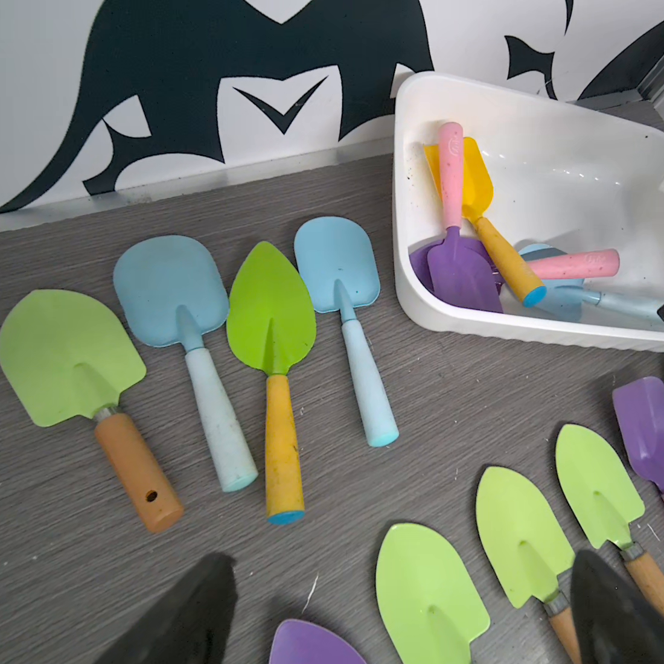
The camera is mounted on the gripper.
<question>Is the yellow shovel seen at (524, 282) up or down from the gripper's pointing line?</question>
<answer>down</answer>
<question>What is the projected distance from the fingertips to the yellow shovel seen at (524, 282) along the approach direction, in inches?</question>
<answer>11.5</answer>
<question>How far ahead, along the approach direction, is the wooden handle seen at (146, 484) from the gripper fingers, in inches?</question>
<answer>5.1</answer>
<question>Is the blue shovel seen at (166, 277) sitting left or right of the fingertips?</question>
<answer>left</answer>
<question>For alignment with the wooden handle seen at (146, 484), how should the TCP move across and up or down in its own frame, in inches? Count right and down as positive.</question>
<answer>[-6.2, 3.9]</answer>
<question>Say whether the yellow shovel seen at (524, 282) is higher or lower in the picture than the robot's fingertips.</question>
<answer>higher</answer>
